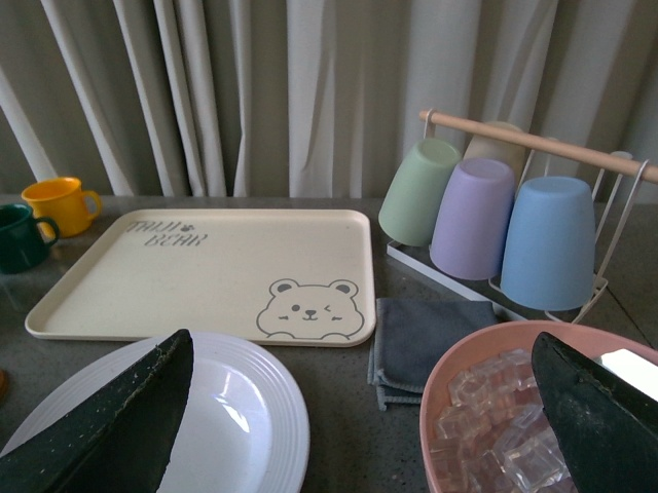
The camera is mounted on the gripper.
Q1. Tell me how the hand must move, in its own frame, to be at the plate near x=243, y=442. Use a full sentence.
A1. Relative to the jaws and in their own frame, the plate near x=243, y=442 is 3.0 inches to the left, 8.7 inches down and 5.0 inches forward.

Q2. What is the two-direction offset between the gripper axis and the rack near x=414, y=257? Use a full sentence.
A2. The sideways and vertical offset from the gripper's axis to the rack near x=414, y=257 is 3.9 inches to the right and 7.8 inches down.

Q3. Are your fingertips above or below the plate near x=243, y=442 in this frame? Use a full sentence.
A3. The fingertips appear above the plate near x=243, y=442 in the frame.

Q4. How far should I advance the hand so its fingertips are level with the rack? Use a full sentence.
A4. The rack lies ahead of the gripper tips, along the gripper axis, by 14.6 inches.

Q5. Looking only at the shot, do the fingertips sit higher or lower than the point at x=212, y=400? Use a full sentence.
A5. In the shot, the fingertips appear higher than the point at x=212, y=400.

